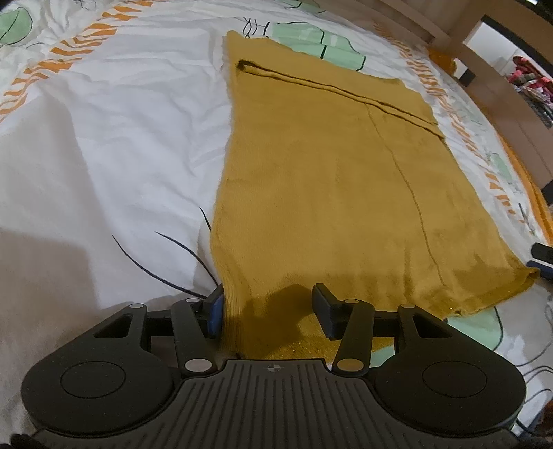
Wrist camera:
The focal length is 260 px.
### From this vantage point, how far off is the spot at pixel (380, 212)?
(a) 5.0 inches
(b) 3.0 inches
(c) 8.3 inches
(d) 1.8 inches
c

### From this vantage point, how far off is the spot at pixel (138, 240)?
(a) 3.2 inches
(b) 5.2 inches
b

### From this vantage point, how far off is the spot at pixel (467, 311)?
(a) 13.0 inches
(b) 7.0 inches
b

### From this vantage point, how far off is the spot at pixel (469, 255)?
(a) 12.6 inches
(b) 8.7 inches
b

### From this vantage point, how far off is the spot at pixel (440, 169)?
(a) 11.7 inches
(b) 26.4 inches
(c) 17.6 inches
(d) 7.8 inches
a

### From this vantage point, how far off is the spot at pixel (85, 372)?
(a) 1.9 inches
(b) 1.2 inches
a

